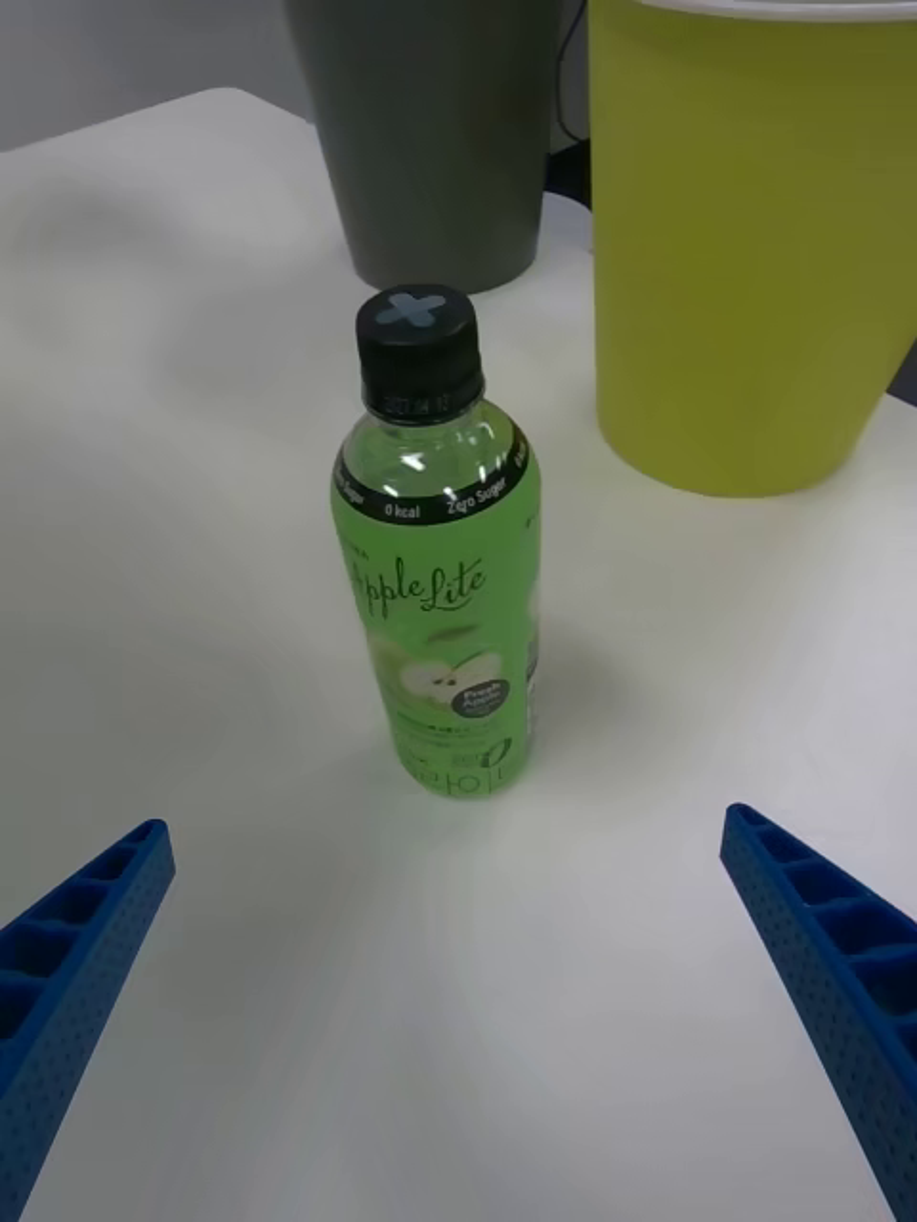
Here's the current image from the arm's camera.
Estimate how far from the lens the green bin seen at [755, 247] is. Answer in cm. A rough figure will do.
approximately 31 centimetres
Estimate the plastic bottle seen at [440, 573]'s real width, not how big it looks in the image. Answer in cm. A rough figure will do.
approximately 6 centimetres
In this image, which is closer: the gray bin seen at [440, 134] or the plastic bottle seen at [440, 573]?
the plastic bottle
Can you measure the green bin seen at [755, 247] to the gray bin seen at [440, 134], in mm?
approximately 274 millimetres
